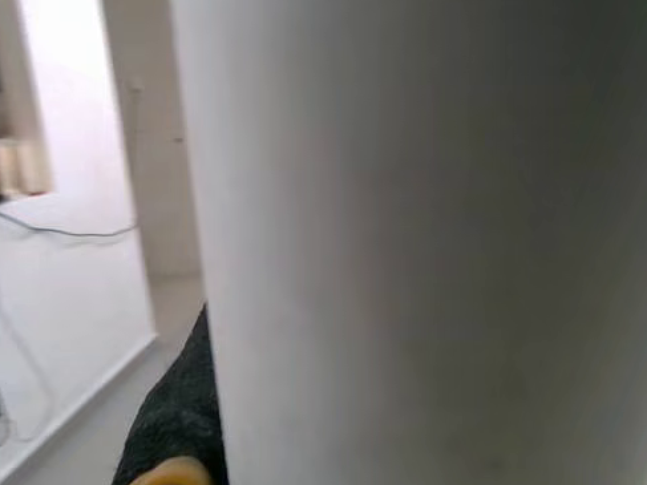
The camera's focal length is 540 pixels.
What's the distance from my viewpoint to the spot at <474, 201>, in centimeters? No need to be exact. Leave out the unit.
5
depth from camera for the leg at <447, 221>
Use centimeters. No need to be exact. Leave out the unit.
5
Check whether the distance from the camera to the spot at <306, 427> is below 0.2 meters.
yes
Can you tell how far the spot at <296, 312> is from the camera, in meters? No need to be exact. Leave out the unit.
0.06
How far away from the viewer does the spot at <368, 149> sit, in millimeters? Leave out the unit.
51
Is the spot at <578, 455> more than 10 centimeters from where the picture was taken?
no
